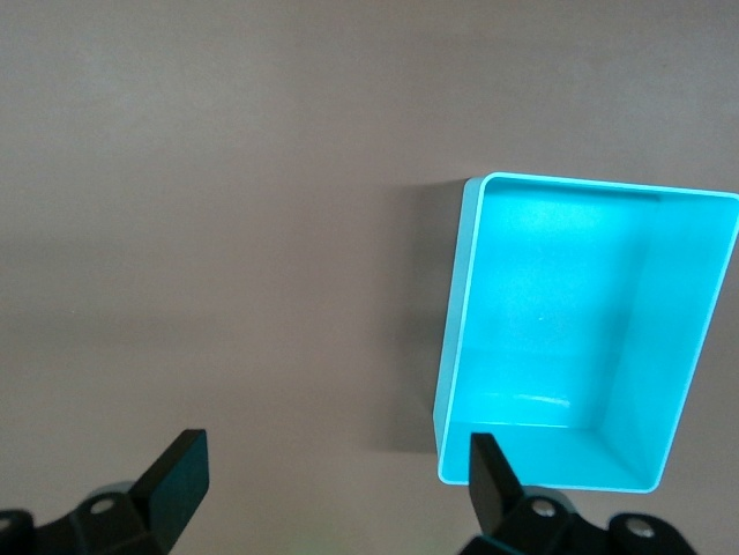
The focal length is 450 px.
Using the gripper's own axes, the move from the fingertips to the turquoise bin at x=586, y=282 is 263 millimetres to the right, 15 millimetres up and 355 millimetres forward.
